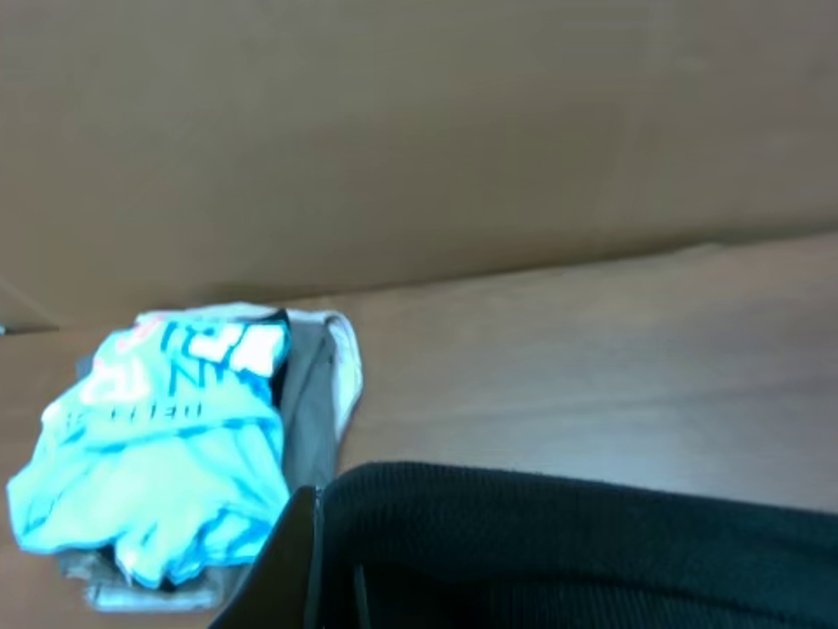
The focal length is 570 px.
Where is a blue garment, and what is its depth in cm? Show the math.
Pixel: (151, 479)
Edge pixels: (146, 584), (149, 320)
Apparent span = sqrt((149 - 146)^2 + (584 - 320)^2) = 264 px
Actual span ≈ 19.9 cm
Distance = focal length * actual span / apparent span = 570 * 19.9 / 264 = 43.0 cm
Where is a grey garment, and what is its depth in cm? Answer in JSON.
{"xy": [306, 407], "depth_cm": 52.4}
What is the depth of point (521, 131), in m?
0.477
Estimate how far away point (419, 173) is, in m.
0.516
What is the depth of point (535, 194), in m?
0.542
